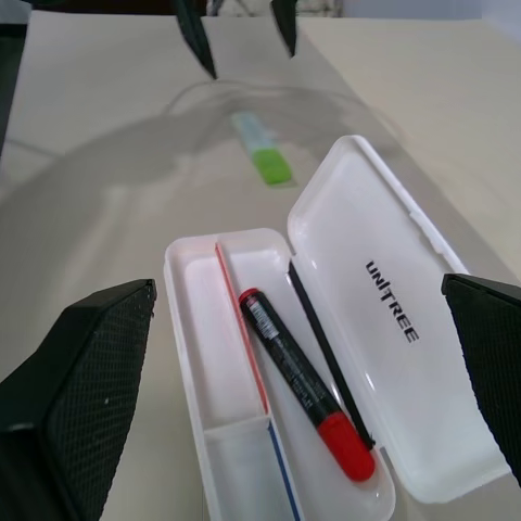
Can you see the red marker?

Yes.

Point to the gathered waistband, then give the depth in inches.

I can't tell, because I don't see any gathered waistband.

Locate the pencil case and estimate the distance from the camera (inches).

x=383, y=315, 8.9 in

